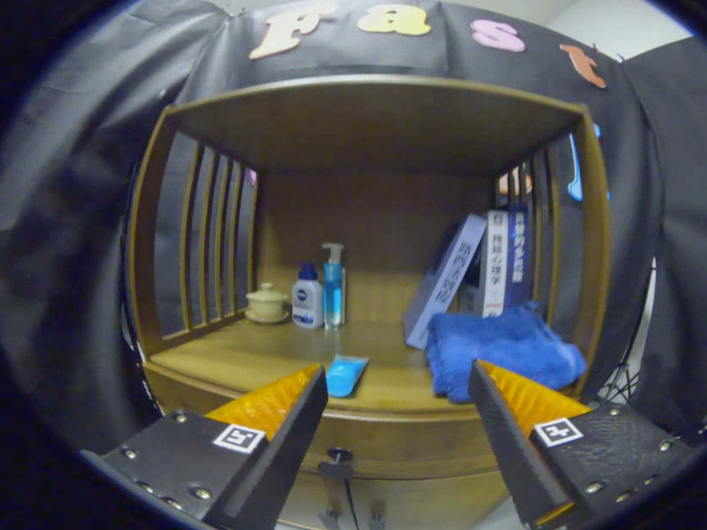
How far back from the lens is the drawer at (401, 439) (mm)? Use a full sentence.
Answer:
The drawer at (401, 439) sits 225 millimetres from the camera.
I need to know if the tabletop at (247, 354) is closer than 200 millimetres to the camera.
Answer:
no
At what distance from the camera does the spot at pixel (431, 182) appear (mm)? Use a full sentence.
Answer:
The spot at pixel (431, 182) has a depth from the camera of 567 millimetres.
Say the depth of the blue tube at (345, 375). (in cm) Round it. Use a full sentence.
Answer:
The camera sees the blue tube at (345, 375) at a depth of 27 centimetres.
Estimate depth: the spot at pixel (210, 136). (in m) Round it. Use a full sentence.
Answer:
Looking through the camera, the spot at pixel (210, 136) is about 0.37 metres away.
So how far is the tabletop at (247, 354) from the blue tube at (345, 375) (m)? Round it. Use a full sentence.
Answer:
The vector from the tabletop at (247, 354) to the blue tube at (345, 375) has a length of 0.18 metres.
